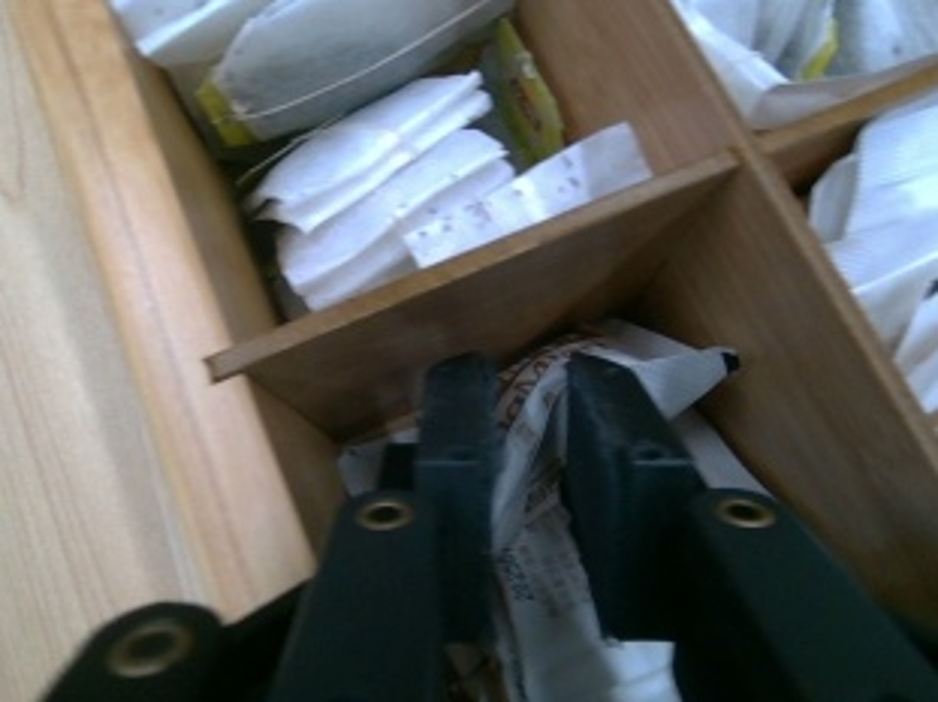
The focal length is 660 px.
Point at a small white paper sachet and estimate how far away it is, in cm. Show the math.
Position in the image: (598, 167)
Endpoints: (405, 243), (638, 149)
Apparent span = sqrt((638 - 405)^2 + (243 - 149)^2) = 251 px
Physical span: about 3.9 cm
Depth = focal length * physical span / apparent span = 660 * 3.9 / 251 = 10.3 cm
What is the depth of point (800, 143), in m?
0.085
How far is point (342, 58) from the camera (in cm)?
10.8
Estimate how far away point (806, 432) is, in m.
0.092
